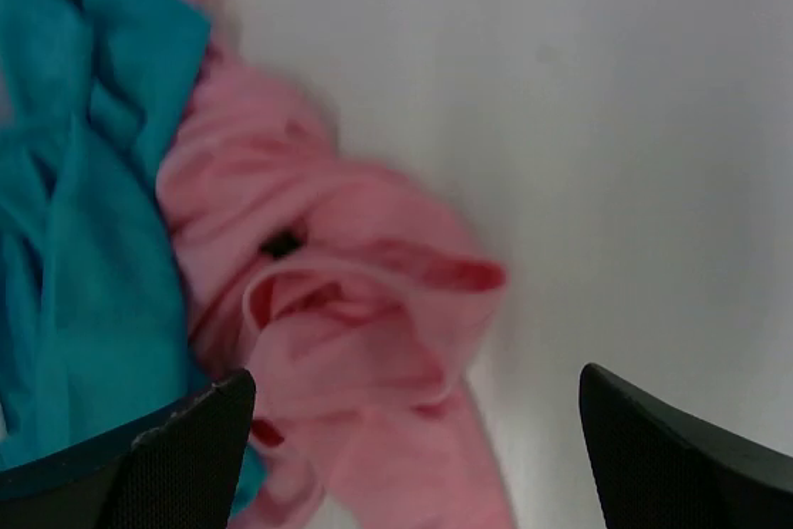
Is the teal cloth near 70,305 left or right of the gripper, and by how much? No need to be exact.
14 centimetres left
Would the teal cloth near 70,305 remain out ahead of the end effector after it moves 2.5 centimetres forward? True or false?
true
